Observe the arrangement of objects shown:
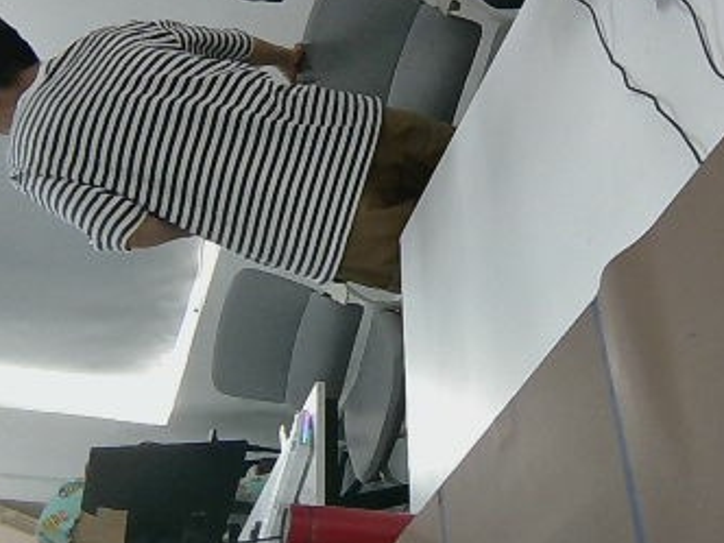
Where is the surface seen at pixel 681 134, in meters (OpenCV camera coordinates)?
(0.319, -0.137, 0.976)

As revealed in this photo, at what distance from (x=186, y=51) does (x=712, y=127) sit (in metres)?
1.383

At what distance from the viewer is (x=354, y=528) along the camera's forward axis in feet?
4.564

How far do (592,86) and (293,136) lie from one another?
870 mm

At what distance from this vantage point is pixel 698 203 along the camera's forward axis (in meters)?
0.739

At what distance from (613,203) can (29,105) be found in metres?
1.313

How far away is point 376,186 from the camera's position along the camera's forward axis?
6.466 feet

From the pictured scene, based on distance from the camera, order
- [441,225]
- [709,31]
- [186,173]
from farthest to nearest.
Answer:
[186,173] > [441,225] > [709,31]

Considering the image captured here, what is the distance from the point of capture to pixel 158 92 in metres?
1.968

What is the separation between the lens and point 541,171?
4.268 feet

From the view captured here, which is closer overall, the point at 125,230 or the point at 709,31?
the point at 709,31

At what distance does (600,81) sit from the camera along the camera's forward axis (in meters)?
1.173

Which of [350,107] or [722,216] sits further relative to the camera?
[350,107]

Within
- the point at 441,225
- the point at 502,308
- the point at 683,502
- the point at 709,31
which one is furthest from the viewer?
the point at 441,225

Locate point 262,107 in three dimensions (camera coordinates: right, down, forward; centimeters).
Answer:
(-19.0, -31.6, 197.1)

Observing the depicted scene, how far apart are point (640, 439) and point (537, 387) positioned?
0.676 ft

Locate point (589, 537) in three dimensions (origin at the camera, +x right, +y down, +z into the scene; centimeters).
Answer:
(18.8, 22.0, 82.6)

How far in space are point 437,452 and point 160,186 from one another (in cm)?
79.9

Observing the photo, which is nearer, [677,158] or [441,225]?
[677,158]

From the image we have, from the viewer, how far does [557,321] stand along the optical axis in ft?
3.896

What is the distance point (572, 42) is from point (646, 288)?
0.569 metres

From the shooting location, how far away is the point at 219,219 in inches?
79.01

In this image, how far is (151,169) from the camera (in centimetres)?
196.6
